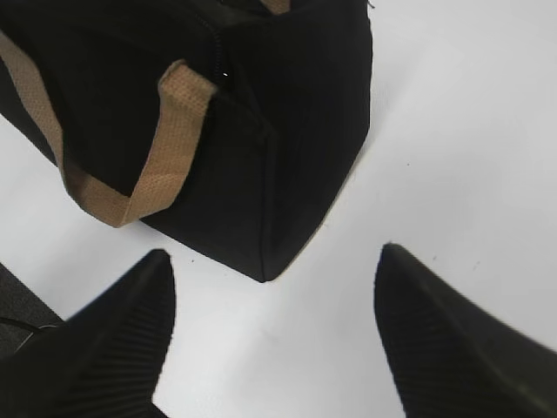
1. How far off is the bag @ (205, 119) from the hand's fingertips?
~0.099 m
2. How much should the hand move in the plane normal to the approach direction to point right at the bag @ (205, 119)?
left 0.030 m; up 0.023 m
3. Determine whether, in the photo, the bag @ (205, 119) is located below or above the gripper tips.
above
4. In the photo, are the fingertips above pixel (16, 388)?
yes
